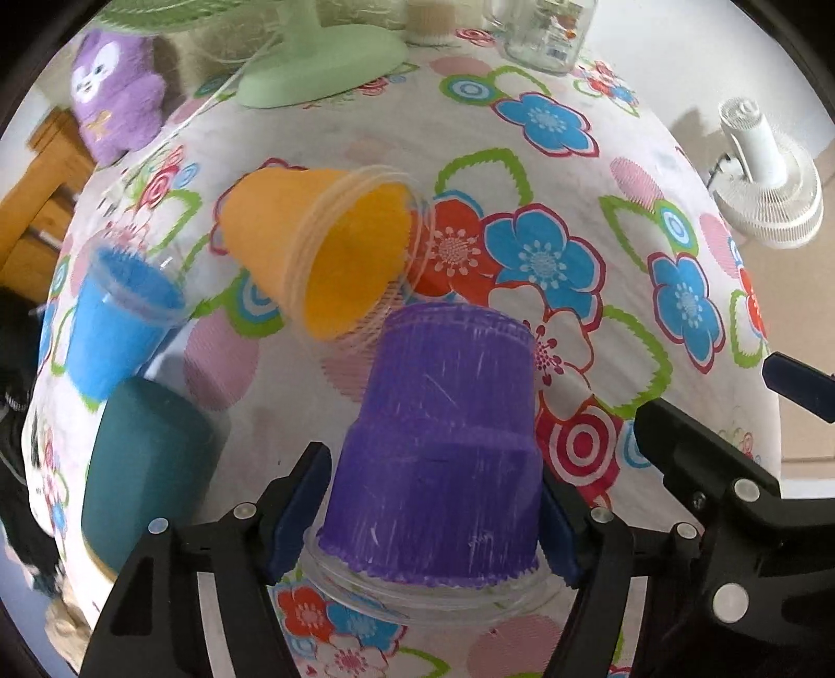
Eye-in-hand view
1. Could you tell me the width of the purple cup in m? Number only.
0.052
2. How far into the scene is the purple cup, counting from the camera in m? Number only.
0.068
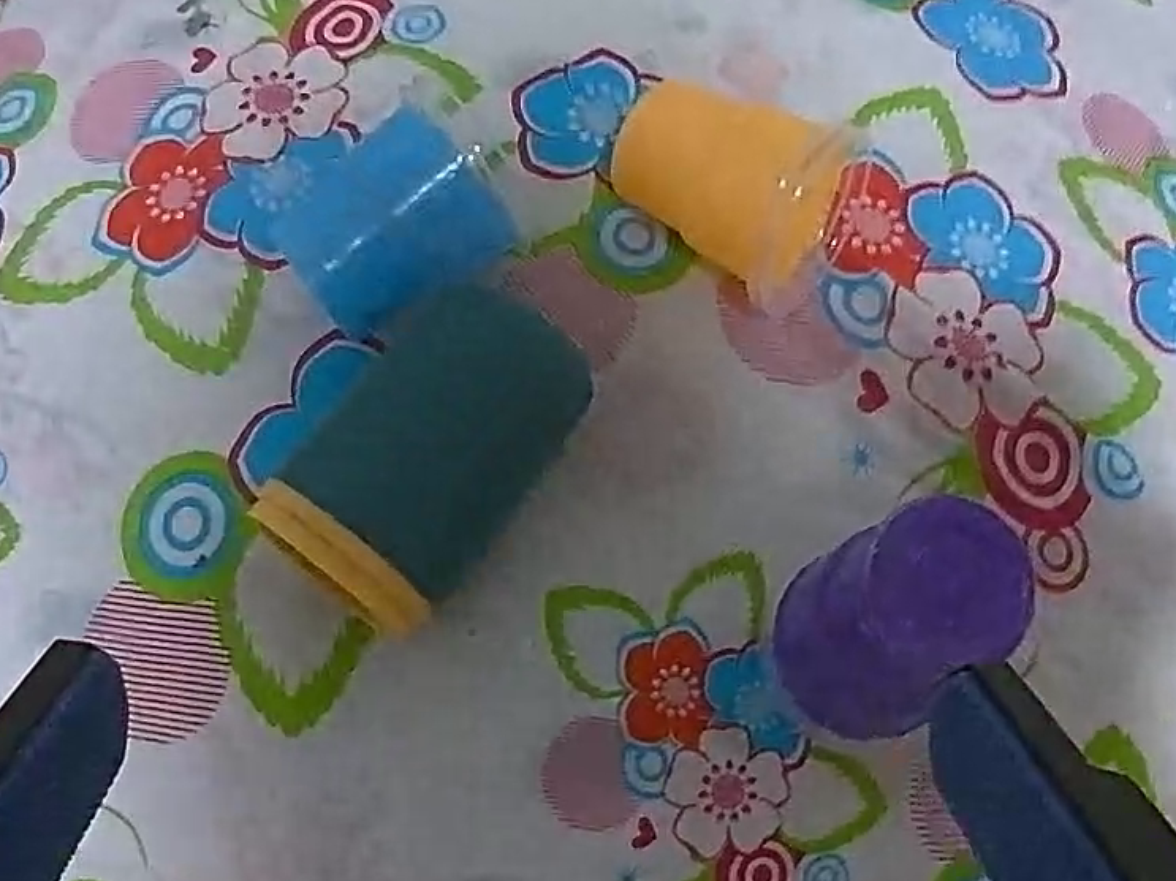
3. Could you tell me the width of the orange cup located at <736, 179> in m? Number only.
0.059
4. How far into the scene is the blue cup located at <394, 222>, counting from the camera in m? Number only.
0.329
